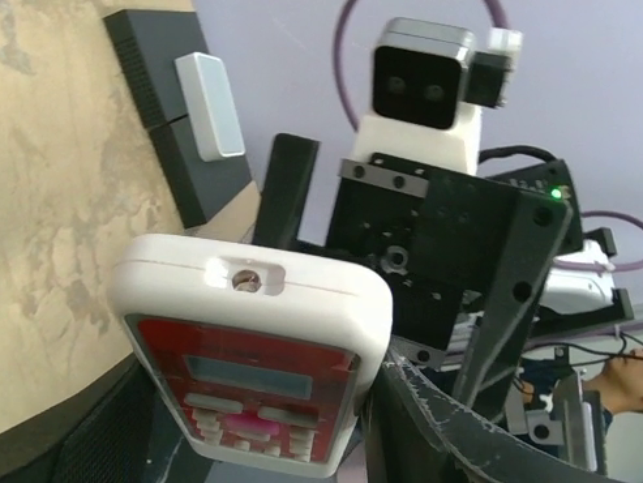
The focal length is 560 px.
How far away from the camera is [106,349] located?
0.399 meters

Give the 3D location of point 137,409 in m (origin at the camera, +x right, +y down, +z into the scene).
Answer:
(-0.039, 0.036, 0.116)

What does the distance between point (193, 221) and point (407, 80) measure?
1.101ft

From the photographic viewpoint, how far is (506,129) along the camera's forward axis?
72.6cm

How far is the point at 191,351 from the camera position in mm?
110

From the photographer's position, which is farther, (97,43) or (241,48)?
(241,48)

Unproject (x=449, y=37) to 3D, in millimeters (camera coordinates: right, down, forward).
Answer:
(56, -89, 250)

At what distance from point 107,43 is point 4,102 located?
156 millimetres

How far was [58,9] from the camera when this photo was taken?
0.428 meters

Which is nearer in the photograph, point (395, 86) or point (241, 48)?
point (395, 86)

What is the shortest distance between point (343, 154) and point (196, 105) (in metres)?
0.275

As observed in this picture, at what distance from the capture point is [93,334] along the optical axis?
38.9cm

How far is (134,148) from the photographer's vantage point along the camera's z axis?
0.494 meters

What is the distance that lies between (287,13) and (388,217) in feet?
1.739

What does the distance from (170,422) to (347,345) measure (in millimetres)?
387

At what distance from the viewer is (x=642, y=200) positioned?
0.730m

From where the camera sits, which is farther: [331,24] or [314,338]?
[331,24]

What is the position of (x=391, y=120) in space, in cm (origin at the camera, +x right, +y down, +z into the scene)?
(3.4, -5.8, 27.5)

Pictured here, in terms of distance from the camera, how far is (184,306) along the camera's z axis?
0.322 feet

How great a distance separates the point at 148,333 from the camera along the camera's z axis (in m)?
0.106

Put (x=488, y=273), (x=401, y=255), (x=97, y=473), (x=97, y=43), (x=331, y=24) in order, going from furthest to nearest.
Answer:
(x=331, y=24), (x=97, y=43), (x=401, y=255), (x=488, y=273), (x=97, y=473)

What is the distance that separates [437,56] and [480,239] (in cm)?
8.1

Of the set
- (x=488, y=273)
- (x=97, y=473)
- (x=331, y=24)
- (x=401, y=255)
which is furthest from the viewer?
(x=331, y=24)
